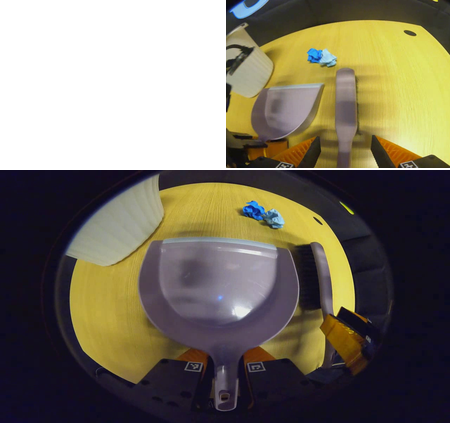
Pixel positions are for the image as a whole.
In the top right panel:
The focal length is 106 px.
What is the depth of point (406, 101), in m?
0.190
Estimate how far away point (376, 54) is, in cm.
25.1
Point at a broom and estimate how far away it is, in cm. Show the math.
Position in the image: (345, 110)
Edge pixels: (336, 133), (356, 134)
Apparent span = sqrt((356 - 336)**2 + (134 - 133)**2) = 20 px
Physical span ~ 2.7 cm
Depth = focal length * physical span / apparent span = 106 * 2.7 / 20 = 14.3 cm
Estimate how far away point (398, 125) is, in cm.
17.5
